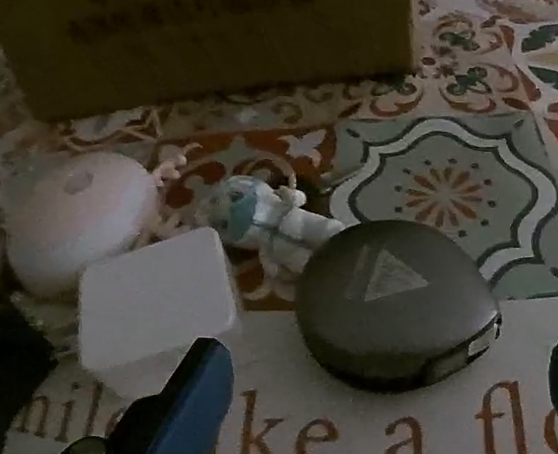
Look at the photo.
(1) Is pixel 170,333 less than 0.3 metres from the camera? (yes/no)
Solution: Yes.
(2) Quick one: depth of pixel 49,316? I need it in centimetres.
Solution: 19.2
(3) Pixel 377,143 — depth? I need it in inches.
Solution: 8.6
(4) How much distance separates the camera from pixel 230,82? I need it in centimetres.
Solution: 26.1
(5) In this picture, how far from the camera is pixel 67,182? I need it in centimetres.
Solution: 19.7
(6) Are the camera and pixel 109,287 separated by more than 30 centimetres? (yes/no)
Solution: No.
